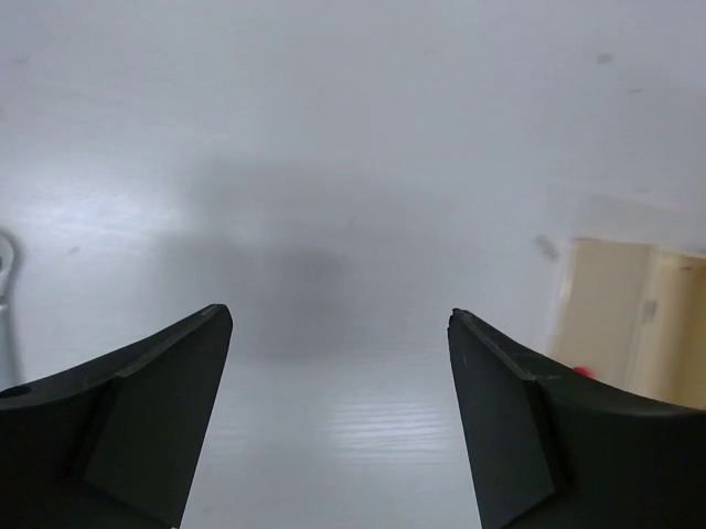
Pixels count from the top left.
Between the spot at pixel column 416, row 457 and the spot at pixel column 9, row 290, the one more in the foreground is the spot at pixel column 9, row 290.
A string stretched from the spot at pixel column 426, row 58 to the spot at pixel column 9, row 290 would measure 30.8 cm.
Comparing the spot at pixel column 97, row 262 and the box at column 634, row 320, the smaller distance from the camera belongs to the spot at pixel column 97, row 262.
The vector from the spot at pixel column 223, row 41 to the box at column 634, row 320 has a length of 33.4 cm.
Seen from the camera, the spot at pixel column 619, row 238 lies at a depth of 40.0 cm.
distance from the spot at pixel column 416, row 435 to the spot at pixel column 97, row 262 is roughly 26.1 cm
